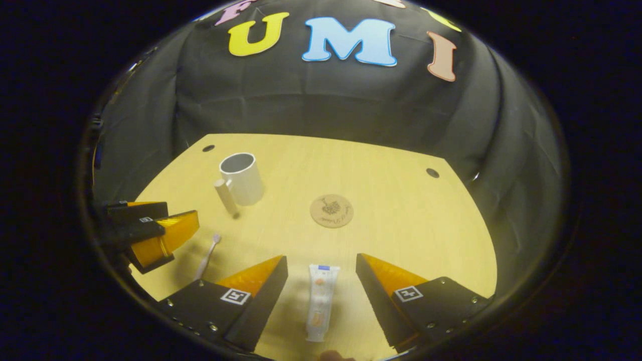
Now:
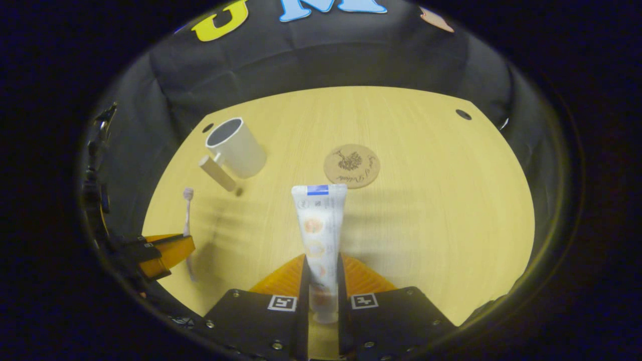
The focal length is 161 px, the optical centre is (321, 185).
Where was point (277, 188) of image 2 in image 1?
[270, 219]
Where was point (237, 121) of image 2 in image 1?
[249, 157]
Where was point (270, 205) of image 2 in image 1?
[263, 231]
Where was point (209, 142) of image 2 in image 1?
[223, 168]
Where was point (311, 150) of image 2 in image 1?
[301, 194]
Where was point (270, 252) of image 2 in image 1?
hidden
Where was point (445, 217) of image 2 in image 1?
[401, 254]
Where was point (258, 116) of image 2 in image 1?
[258, 151]
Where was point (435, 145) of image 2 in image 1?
[400, 199]
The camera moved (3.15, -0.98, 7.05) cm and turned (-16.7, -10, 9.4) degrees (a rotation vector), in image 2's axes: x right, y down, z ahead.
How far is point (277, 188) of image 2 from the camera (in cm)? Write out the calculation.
Same point in image 1: (270, 219)
Lens distortion: too large to triangulate
Depth by eye ≈ 25.0 cm
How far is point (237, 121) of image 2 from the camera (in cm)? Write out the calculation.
Same point in image 1: (249, 157)
Lens distortion: too large to triangulate
Depth by eye ≈ 22.5 cm
